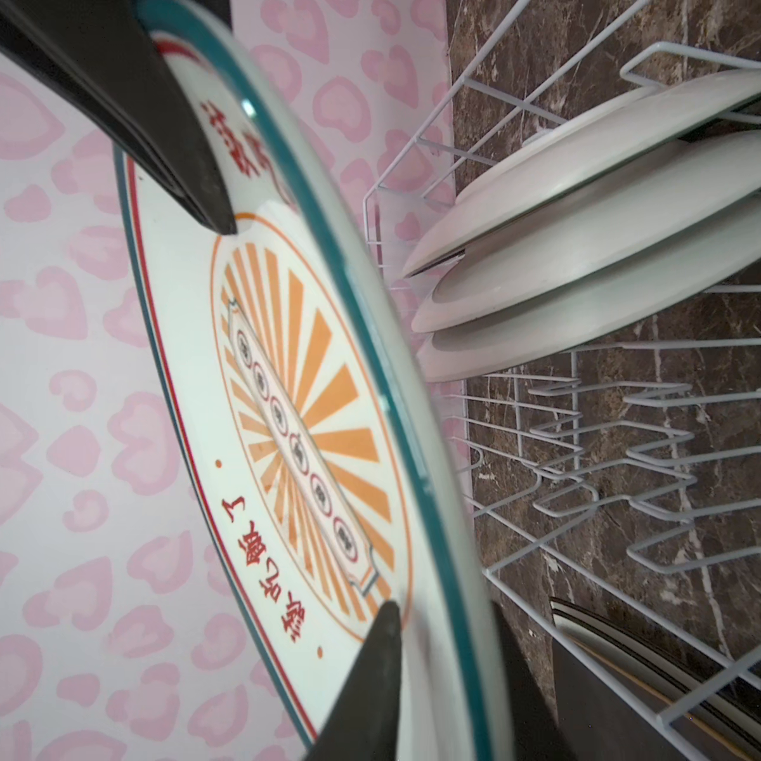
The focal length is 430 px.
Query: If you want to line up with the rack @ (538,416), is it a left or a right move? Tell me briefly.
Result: Looks like right.
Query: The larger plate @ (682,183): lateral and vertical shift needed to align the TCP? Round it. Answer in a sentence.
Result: I'd say 8 centimeters right and 8 centimeters up.
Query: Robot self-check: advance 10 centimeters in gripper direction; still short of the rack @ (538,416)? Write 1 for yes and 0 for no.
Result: 1
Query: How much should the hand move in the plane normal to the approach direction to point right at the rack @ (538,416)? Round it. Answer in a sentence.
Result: Move 11 centimeters right and 13 centimeters down.
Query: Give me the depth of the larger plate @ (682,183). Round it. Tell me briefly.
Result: 14 centimeters, roughly.
